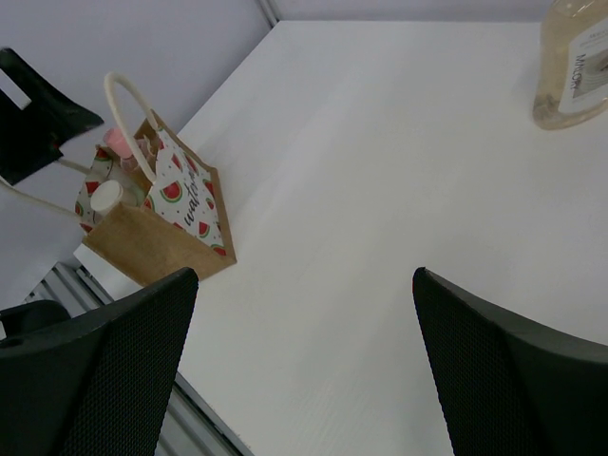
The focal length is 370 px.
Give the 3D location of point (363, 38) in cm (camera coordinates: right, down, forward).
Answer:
(10.6, -37.1, 71.2)

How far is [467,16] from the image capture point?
2.056 feet

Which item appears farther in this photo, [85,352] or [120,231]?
[120,231]

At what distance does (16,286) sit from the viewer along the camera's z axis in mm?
692

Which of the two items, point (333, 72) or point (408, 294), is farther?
point (333, 72)

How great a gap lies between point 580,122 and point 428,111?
0.618ft

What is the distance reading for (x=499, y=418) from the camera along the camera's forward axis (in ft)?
0.27

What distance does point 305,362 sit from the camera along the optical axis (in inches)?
16.64

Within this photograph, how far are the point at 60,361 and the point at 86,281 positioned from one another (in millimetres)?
712

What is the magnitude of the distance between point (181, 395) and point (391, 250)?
12.58 inches

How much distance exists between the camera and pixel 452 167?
47.8cm

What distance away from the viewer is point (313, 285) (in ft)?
1.54

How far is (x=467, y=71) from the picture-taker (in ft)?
1.83

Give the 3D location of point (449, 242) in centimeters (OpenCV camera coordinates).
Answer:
(16.3, 1.4, 42.8)

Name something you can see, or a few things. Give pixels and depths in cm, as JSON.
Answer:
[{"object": "amber bottle", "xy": [575, 66], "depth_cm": 37.8}, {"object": "bag", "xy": [161, 223], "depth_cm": 45.6}]

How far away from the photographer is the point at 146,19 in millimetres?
706

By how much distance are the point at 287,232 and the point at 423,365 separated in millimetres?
255

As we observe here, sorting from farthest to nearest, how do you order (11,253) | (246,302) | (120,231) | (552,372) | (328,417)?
(11,253) → (246,302) → (120,231) → (328,417) → (552,372)
